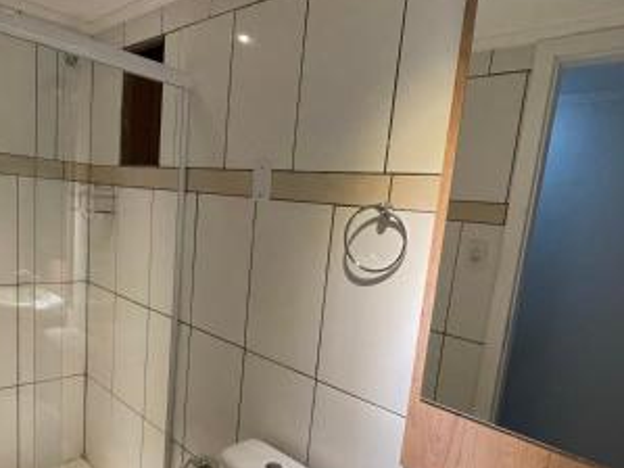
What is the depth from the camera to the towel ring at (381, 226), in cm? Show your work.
Edges: (375, 203), (375, 277)
Physical span across the view ≈ 17.8 cm
Span in pixels = 277 − 203 = 74 px
Focal length ≈ 450 px
Depth = focal length × physical span ÷ span in pixels = 450 × 17.8 ÷ 74 = 108.2 cm
